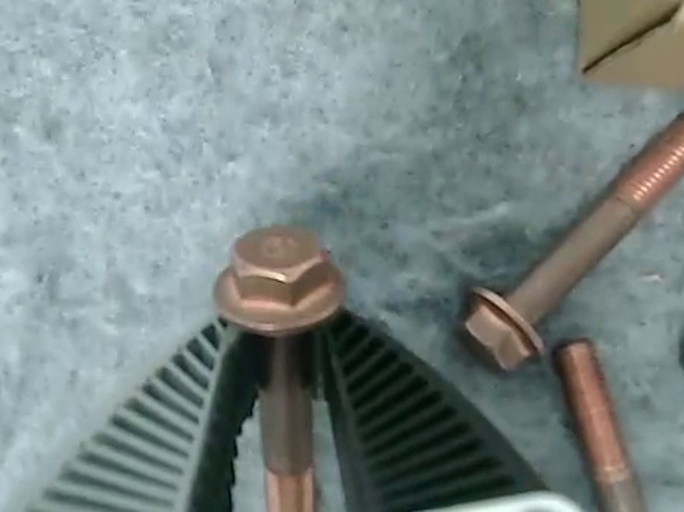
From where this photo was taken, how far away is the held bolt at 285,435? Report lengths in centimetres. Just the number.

12.4

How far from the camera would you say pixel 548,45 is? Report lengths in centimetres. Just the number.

15.3

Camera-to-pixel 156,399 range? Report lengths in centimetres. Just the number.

9.9

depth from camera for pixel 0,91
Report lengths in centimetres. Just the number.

14.4

